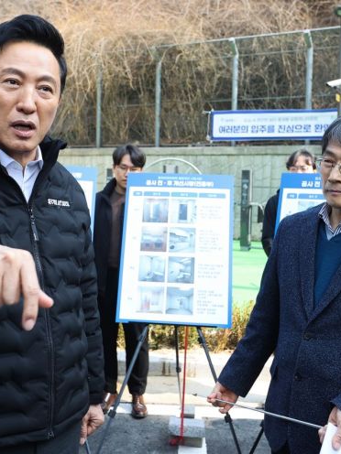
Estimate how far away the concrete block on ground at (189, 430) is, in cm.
417.6
